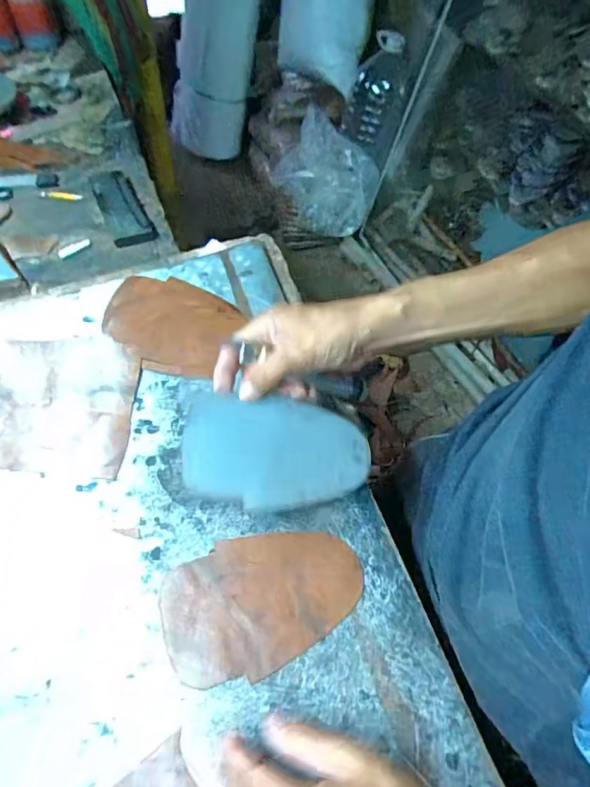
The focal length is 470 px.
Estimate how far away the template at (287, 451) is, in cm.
39.4
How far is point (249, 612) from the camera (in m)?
0.394
